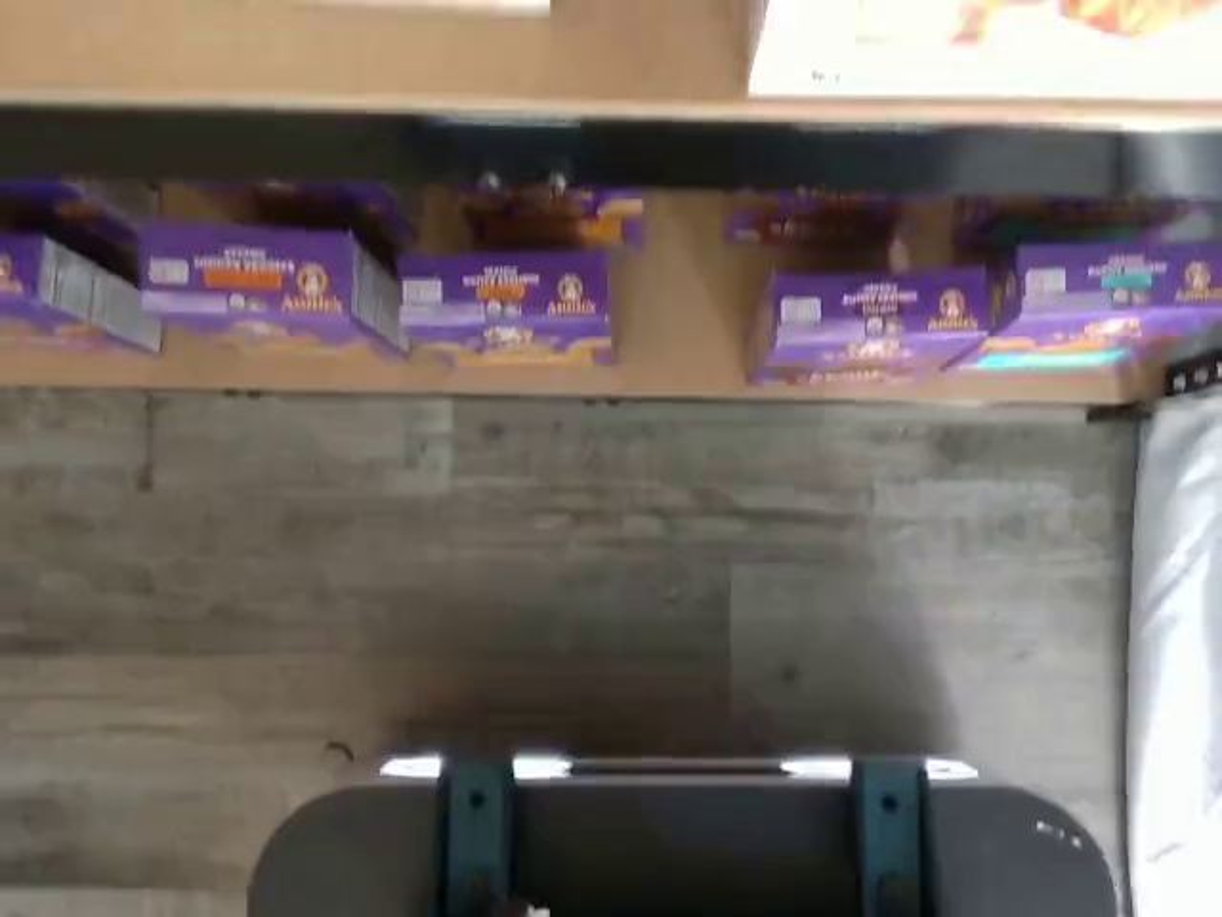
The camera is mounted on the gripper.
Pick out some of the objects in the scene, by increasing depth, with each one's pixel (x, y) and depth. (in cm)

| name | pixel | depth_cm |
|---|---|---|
| white box | [1125, 50] | 26.5 |
| wooden shelf | [682, 60] | 29.4 |
| purple snack box | [875, 325] | 74.3 |
| purple snack box | [522, 308] | 74.9 |
| purple snack box | [247, 287] | 75.1 |
| purple snack box | [1079, 306] | 76.1 |
| purple snack box | [50, 295] | 77.8 |
| purple snack box | [797, 216] | 87.1 |
| purple snack box | [526, 216] | 87.4 |
| wooden shelf | [684, 302] | 94.6 |
| silver plastic bag | [1175, 652] | 96.0 |

